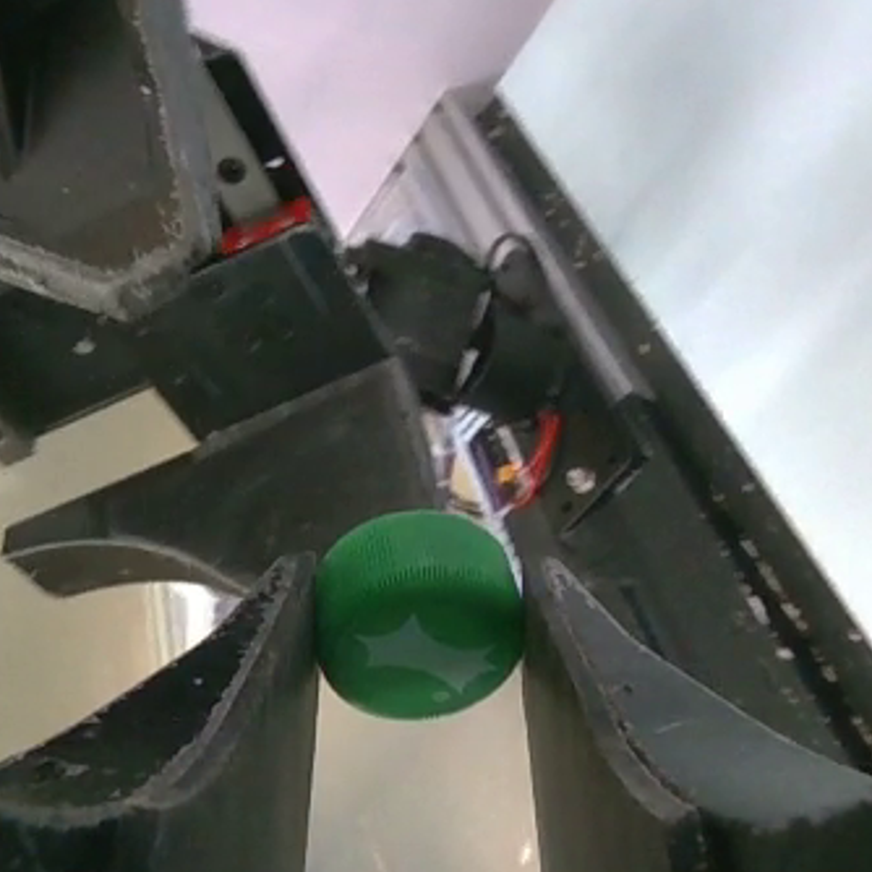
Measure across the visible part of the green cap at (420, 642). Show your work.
True size ≈ 2.8 cm
Endpoints: (420, 513), (420, 716)
Size in the image = 716 − 513 = 203 px
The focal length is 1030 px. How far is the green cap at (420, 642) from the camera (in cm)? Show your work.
Depth = focal length × true size ÷ size in the image = 1030 × 2.8 ÷ 203 = 14.2 cm
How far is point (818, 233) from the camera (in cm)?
48.8
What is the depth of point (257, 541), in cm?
20.5
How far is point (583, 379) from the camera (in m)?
0.583
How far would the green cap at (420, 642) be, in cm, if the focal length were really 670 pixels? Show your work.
Depth = focal length × true size ÷ size in the image = 670 × 2.8 ÷ 203 = 9.2 cm
